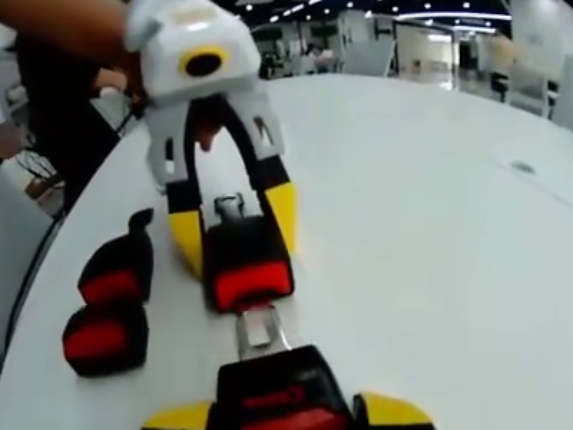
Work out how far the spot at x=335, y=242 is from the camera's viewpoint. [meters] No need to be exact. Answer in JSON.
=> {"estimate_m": 0.22}
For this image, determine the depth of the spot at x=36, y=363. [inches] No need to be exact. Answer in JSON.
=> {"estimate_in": 6}
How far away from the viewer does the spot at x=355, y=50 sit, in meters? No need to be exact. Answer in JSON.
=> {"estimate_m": 1.57}
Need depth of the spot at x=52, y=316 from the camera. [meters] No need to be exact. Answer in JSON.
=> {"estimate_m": 0.19}
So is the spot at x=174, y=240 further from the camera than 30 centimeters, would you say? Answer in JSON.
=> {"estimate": false}
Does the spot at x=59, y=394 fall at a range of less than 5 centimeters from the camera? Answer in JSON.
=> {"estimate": false}
